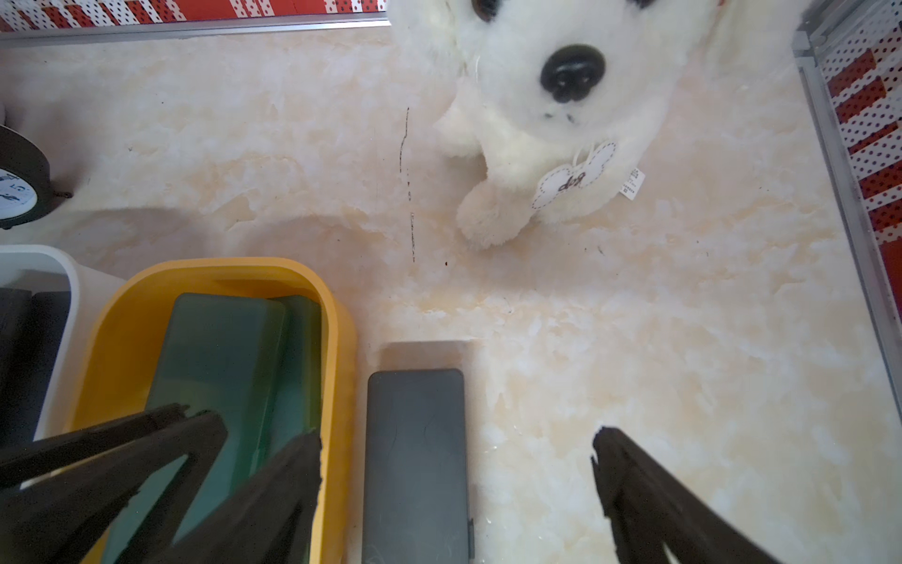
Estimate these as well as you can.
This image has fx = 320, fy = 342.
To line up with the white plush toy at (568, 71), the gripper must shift right.
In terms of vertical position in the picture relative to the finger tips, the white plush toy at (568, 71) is further up.
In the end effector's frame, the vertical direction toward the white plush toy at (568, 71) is up.
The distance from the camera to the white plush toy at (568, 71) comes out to 4.1 inches.
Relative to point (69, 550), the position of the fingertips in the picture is higher.
